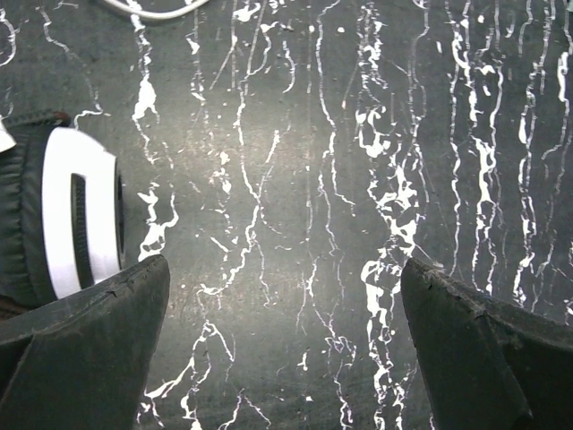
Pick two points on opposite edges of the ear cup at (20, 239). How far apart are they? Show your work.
True size ≈ 8.5 cm
Opposite edges: (20, 126), (21, 303)
Size in pixels = sqrt((21 - 20)^2 + (303 - 126)^2) = 177 px
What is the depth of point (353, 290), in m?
0.345
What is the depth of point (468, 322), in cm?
9.4
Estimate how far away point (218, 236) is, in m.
0.299
